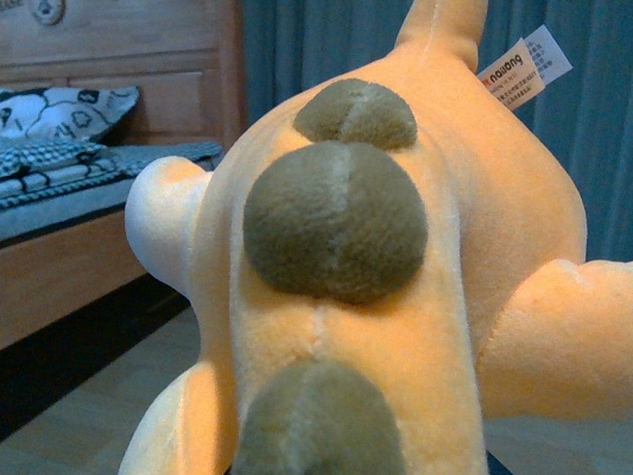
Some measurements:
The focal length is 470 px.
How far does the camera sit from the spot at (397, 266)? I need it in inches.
2.4 inches
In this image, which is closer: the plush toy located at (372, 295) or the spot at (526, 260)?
the plush toy located at (372, 295)
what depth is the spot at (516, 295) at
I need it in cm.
11.3 centimetres
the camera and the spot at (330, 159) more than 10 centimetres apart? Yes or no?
no
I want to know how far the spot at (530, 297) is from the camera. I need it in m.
0.113 metres
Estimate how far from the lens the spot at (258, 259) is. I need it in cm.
6.4 centimetres
